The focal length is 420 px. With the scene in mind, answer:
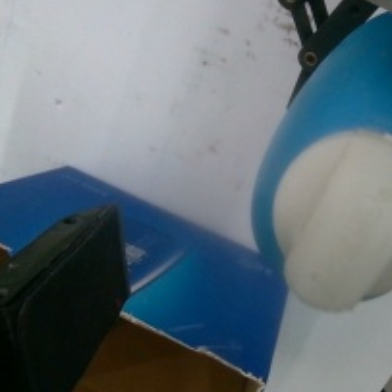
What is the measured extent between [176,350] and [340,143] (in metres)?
0.353

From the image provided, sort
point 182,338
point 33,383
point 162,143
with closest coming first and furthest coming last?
point 33,383
point 182,338
point 162,143

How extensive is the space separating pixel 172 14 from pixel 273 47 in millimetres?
93

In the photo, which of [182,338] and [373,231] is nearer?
[373,231]

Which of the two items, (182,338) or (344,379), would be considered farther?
(344,379)

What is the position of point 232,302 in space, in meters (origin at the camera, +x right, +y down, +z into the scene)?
(0.028, 0.079, 0.314)

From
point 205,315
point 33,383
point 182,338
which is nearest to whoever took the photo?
point 33,383

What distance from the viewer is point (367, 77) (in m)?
0.088

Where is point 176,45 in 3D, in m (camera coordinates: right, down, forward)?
(-0.016, -0.133, 0.378)

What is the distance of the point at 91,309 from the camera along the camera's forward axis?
0.090m

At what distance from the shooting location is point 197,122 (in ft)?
1.279

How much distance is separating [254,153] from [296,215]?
11.80 inches

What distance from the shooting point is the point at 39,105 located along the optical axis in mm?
436

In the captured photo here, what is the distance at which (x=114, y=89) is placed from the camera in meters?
0.407

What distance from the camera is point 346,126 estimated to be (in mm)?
83

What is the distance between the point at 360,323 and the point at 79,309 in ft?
1.216

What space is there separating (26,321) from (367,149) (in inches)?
2.59

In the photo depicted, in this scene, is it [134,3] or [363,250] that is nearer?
[363,250]

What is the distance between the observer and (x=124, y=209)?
395 mm

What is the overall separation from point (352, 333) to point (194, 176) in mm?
219

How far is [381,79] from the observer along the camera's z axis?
0.087 metres

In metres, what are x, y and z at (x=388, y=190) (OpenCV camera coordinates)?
(0.037, -0.001, 0.075)

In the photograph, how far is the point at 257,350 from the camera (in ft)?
0.892
